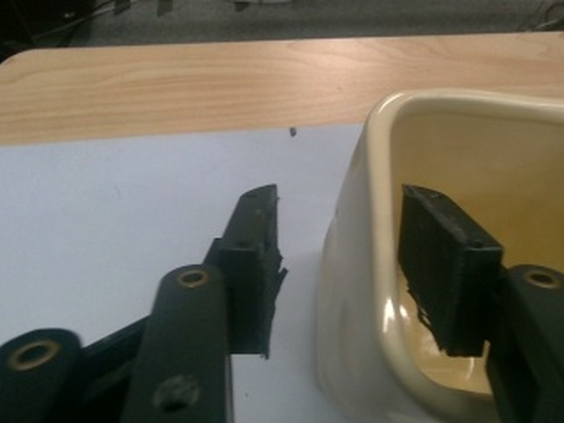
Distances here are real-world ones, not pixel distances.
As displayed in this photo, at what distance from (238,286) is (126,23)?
56.58 inches

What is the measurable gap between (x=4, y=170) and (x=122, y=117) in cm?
7.6

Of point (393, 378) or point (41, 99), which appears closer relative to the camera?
point (393, 378)

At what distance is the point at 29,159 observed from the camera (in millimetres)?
218

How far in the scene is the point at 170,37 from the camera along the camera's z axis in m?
1.245

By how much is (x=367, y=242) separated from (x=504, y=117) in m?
0.060

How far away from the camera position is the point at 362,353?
84mm

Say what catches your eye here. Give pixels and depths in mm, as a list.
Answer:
- cup (559, 198): 123 mm

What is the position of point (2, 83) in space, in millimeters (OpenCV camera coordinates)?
(-192, -88, 272)

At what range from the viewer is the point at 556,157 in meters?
0.114

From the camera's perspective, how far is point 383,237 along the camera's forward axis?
0.081 meters

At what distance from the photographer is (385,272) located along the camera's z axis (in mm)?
78

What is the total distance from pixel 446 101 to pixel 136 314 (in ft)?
0.519

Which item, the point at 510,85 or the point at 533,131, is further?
the point at 510,85

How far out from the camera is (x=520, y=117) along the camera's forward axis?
10.5 centimetres

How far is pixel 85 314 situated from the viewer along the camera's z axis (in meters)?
0.181

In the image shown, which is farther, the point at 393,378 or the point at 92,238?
the point at 92,238

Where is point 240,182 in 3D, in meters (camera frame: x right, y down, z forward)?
(-0.023, -0.016, 0.215)
